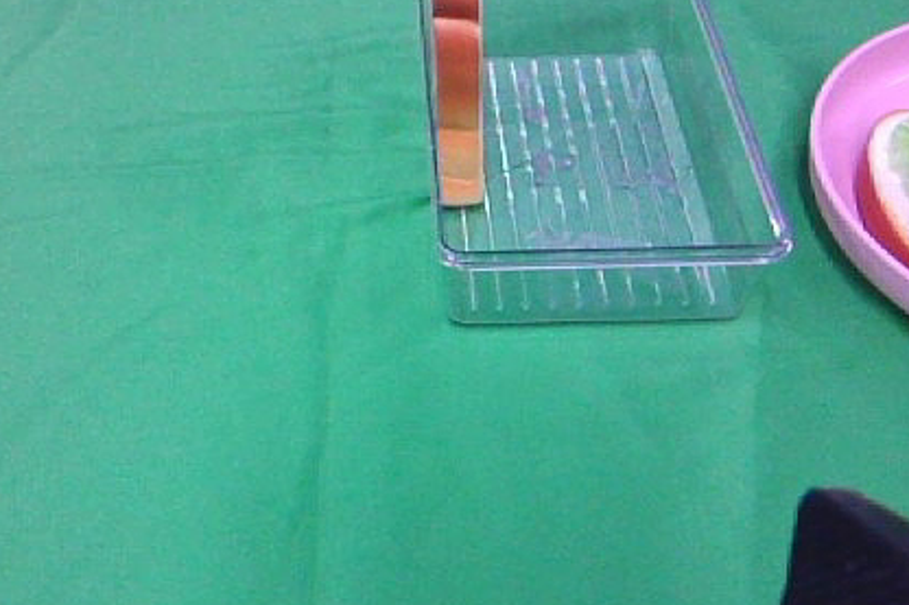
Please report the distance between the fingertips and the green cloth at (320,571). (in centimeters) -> 27.0 centimeters
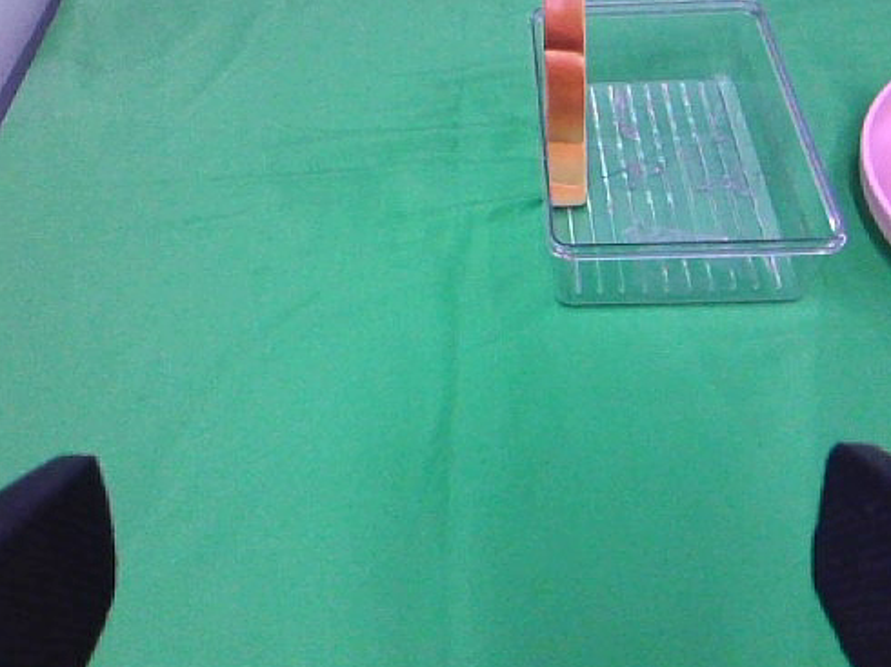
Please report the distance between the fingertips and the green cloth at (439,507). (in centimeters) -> 27.1 centimeters
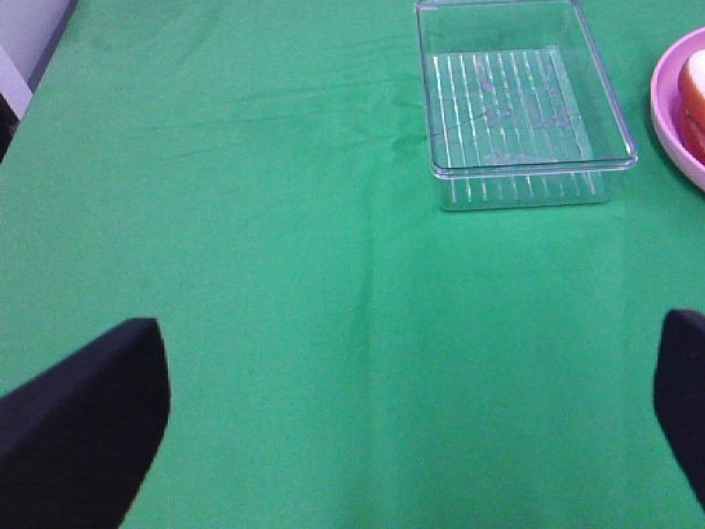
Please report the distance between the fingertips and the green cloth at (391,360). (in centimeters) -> 26.8 centimeters
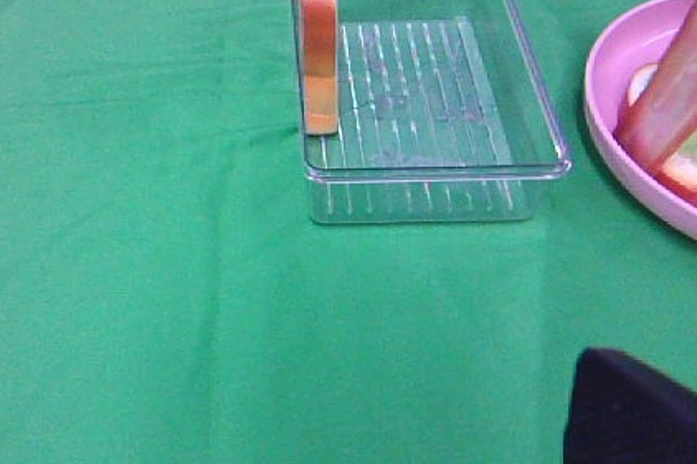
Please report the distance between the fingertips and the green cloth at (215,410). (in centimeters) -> 27.0 centimeters
